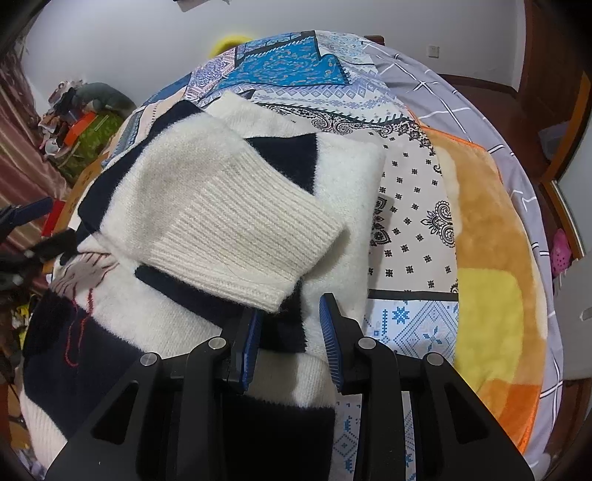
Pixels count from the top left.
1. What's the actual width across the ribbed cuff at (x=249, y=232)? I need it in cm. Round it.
The ribbed cuff at (x=249, y=232) is approximately 6 cm in width.
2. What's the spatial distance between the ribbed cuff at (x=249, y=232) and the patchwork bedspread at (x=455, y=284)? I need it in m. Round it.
The distance of the ribbed cuff at (x=249, y=232) from the patchwork bedspread at (x=455, y=284) is about 0.17 m.
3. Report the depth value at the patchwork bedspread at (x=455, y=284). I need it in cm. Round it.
The camera is separated from the patchwork bedspread at (x=455, y=284) by 16 cm.
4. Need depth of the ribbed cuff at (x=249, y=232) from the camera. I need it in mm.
The z-distance from the camera to the ribbed cuff at (x=249, y=232) is 102 mm.
